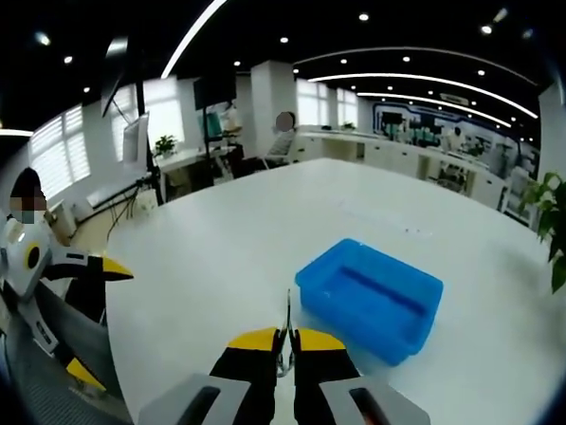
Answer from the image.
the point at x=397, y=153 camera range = 2.148 meters
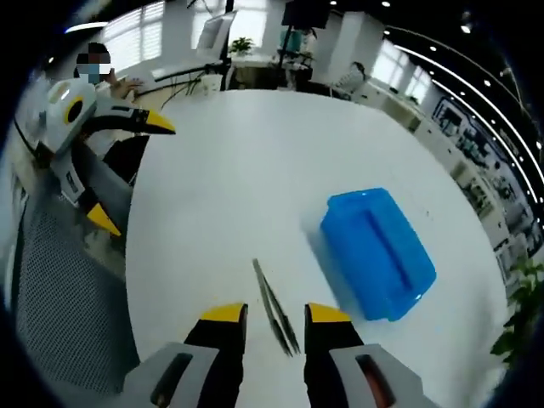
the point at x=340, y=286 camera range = 0.203 meters
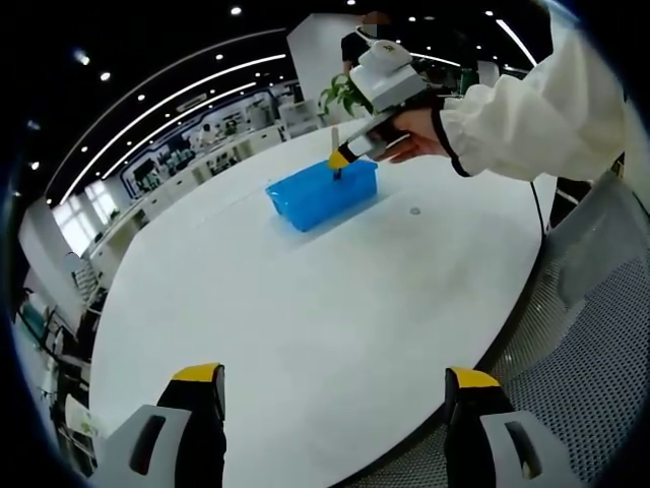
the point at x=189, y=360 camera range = 0.193 meters
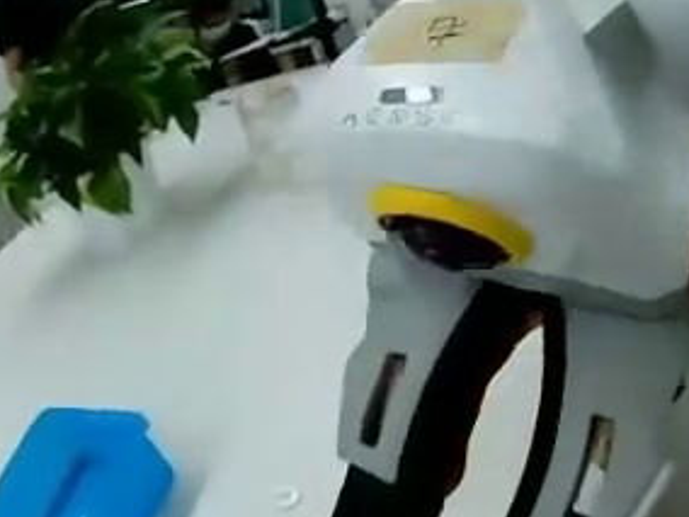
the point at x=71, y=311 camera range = 0.574 meters
